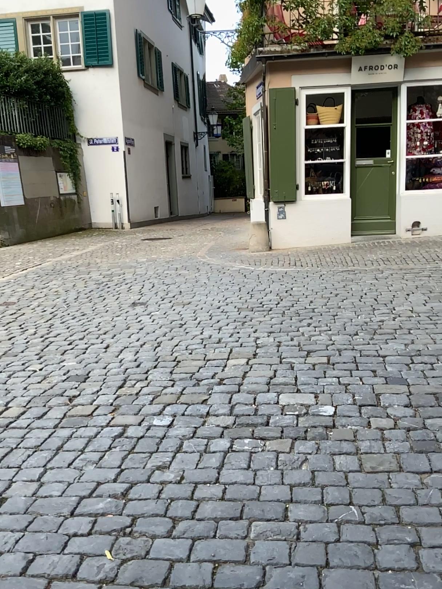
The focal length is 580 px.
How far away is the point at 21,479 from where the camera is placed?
262cm

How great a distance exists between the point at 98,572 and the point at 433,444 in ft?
5.17

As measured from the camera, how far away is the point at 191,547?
2071 mm

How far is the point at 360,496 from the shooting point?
231 centimetres

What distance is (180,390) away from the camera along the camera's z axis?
357 centimetres

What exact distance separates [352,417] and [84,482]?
54.2 inches

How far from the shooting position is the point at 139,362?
13.5 feet

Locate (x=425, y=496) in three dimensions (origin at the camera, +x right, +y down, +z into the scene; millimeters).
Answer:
(801, 791, 2276)

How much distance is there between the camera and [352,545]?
79.5 inches

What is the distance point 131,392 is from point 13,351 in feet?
5.06

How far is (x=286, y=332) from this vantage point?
4.57 meters

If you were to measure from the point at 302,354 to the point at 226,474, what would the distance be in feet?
5.37

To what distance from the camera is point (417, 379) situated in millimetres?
3463

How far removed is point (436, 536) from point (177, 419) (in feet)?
4.91

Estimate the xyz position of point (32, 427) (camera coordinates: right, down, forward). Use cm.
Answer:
(-103, 73, 318)

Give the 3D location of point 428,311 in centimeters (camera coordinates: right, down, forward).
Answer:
(176, 14, 490)

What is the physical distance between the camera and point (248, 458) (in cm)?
268
